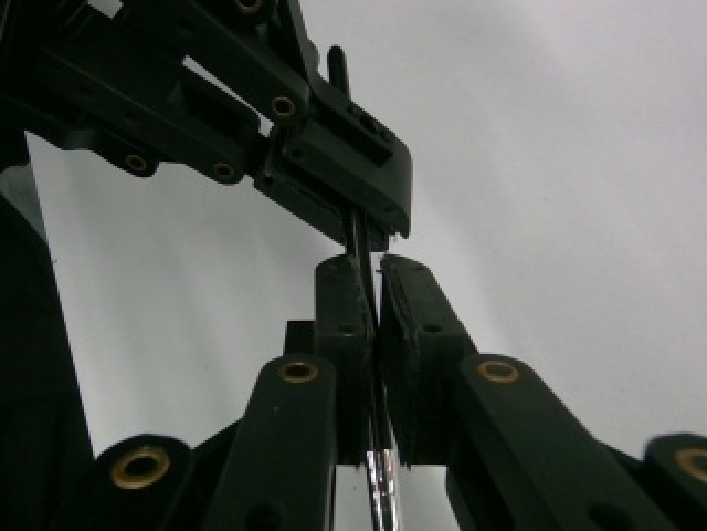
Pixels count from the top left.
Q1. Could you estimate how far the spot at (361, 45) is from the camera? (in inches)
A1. 8.2 in

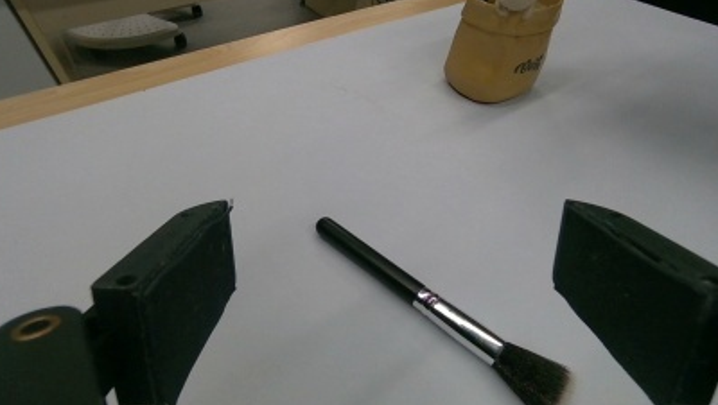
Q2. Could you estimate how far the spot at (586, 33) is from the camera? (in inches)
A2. 17.3 in

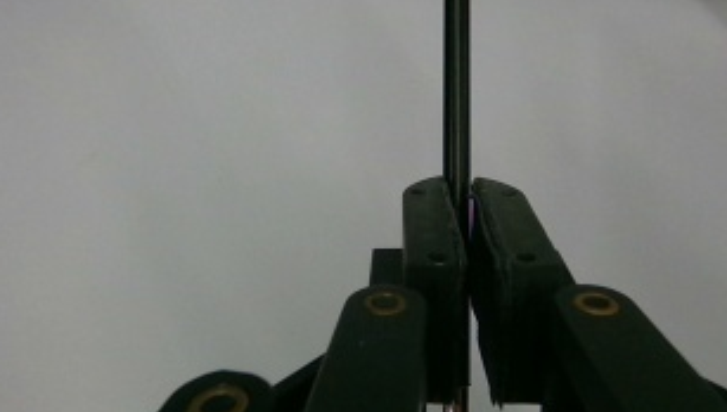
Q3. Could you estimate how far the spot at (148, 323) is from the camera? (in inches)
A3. 7.2 in

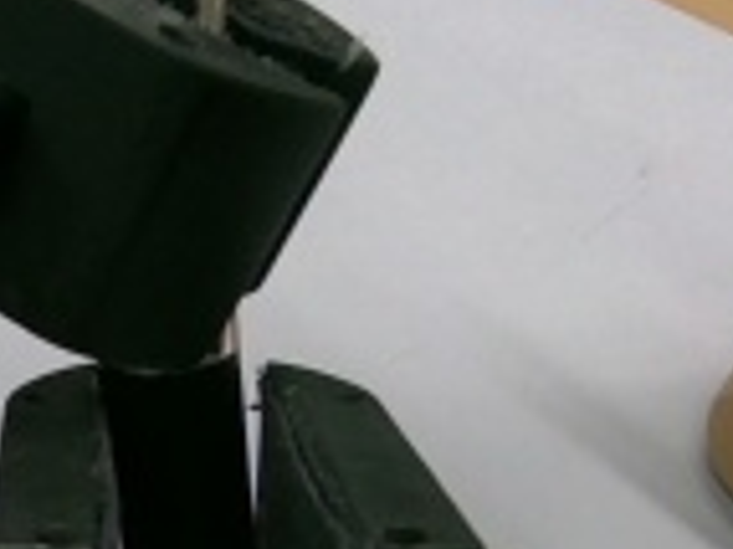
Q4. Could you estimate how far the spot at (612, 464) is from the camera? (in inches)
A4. 11.4 in

